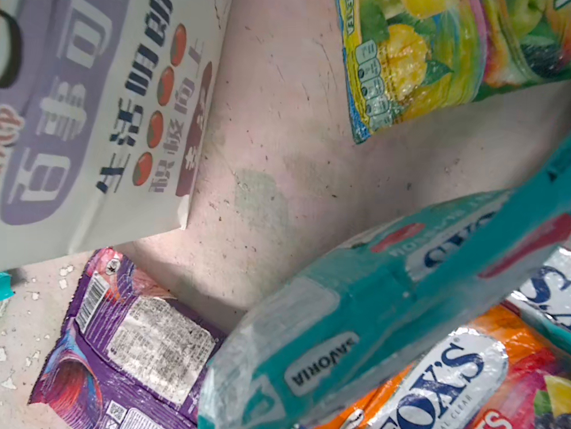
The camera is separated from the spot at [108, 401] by 24 centimeters.
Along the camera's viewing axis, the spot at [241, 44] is 24 centimeters out.
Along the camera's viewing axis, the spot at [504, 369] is 20 centimeters out.
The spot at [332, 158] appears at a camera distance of 24 centimeters.
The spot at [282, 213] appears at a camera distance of 24 centimeters.
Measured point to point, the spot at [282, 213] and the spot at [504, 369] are 14 centimeters apart.
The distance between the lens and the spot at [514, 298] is 20 centimeters.
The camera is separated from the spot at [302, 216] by 24 centimeters.
